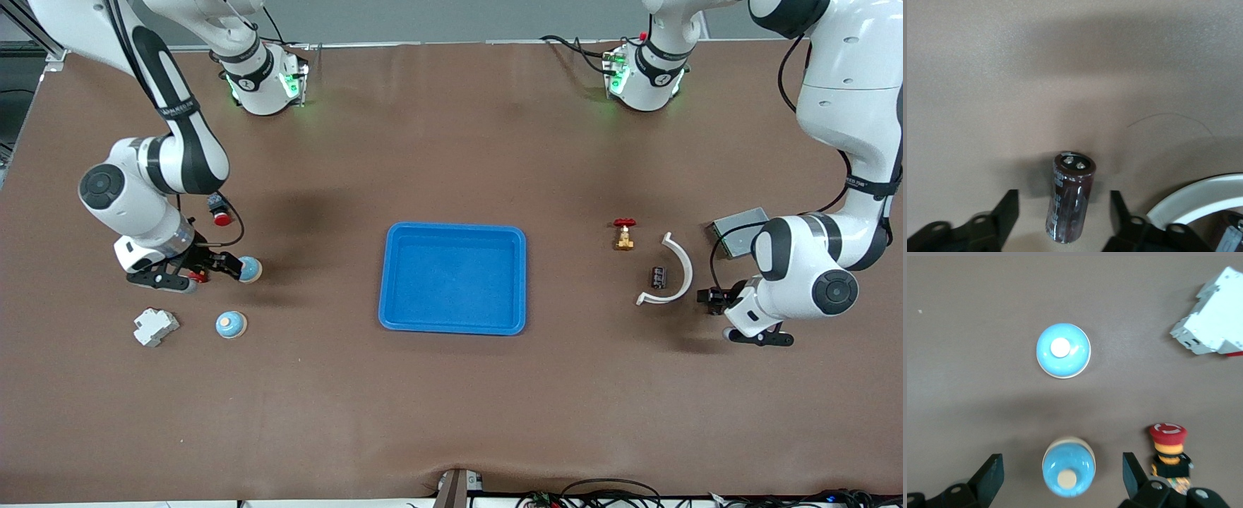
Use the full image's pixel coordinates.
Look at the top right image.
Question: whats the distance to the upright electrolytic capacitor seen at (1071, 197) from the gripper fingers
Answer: Distance is 3.6cm.

